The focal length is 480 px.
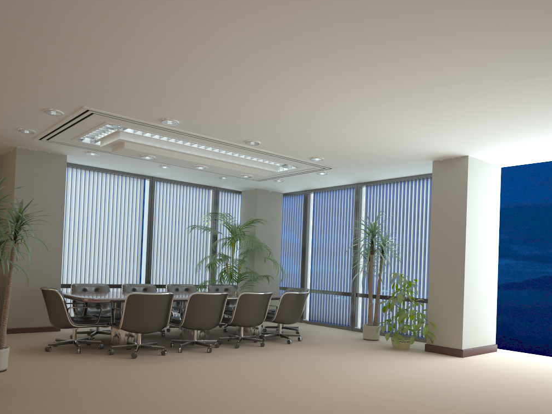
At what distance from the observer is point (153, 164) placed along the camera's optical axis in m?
8.99

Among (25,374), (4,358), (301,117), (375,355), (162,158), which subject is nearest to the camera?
(4,358)

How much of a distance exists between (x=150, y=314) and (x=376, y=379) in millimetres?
2948

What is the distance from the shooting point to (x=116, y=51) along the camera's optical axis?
433 centimetres

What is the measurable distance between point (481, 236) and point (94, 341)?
6.02 metres

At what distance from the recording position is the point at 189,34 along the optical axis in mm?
3983

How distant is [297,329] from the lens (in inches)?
348

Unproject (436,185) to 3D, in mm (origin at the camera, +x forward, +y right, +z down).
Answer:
(7780, 2554, -333)

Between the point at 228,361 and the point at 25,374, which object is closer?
the point at 25,374

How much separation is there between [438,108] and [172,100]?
2.93m

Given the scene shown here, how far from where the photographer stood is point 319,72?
4.61 metres

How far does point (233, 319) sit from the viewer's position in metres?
7.18

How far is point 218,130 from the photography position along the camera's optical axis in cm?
664

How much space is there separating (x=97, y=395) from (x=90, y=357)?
1.89m

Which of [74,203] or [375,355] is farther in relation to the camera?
[74,203]

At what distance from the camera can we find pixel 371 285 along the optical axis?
857cm

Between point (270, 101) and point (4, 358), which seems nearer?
point (4, 358)

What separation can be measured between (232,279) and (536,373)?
20.0ft

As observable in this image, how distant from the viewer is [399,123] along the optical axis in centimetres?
601

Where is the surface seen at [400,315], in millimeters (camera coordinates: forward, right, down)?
(7491, 1961, 1709)

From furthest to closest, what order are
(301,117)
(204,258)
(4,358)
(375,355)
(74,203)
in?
(204,258)
(74,203)
(375,355)
(301,117)
(4,358)

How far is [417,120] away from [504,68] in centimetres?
157

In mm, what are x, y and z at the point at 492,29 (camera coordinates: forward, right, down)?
(3708, 1587, -1289)
